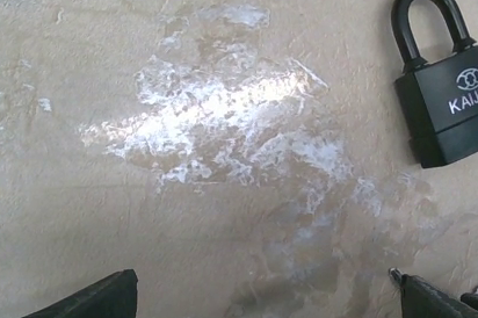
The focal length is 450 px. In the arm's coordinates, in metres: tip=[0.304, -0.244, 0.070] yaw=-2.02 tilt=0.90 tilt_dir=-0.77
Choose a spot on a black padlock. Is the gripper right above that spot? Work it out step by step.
Black padlock: at (458, 107)
Going straight down, the gripper lands at: (224, 262)
Offset right in the picture ≈ 0.108 m
Offset up in the picture ≈ 0.073 m
Picture right, in the arm's axes = (cos(yaw), sin(yaw)) = (cos(-2.02), sin(-2.02)) = (-0.434, -0.901)
Picture up, in the arm's axes = (-sin(yaw), cos(yaw)) = (0.901, -0.434)
Move = offset right * picture right + offset up * picture up = 0.108 * (-0.434, -0.901) + 0.073 * (0.901, -0.434) = (0.019, -0.129) m
Goal = tip + move = (0.304, -0.244) + (0.019, -0.129) = (0.323, -0.373) m
Length of the move = sqrt(0.019^2 + (-0.129)^2) = 0.130 m
Lined up (within 0.02 m)? 0.130 >= 0.02, so no
